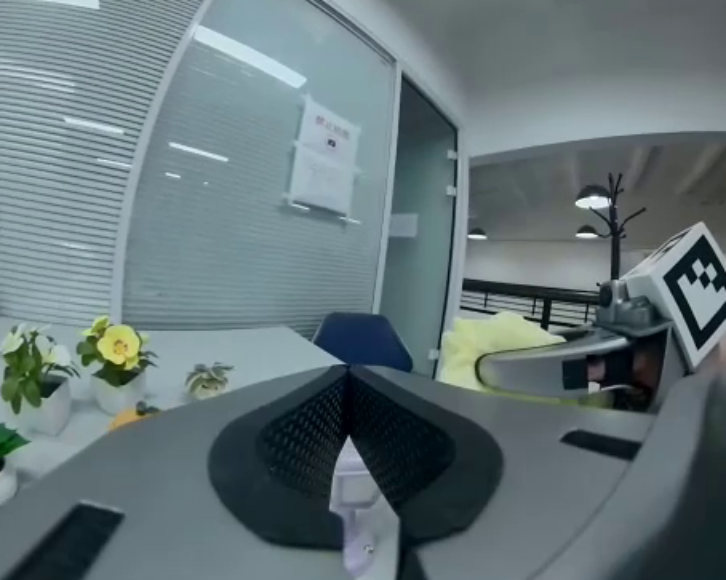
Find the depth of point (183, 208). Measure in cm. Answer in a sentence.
From the lens, point (183, 208) is about 62.3 centimeters away.
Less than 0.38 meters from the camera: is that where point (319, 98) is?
No
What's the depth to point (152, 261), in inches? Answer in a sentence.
Point (152, 261) has a depth from the camera of 23.3 inches.
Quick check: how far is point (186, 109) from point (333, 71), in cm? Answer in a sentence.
The direct distance between point (186, 109) and point (333, 71) works out to 75.2 centimeters.
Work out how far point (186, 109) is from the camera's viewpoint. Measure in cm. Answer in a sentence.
In camera coordinates, point (186, 109) has a depth of 53.7 centimeters.
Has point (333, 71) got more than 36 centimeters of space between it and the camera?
Yes
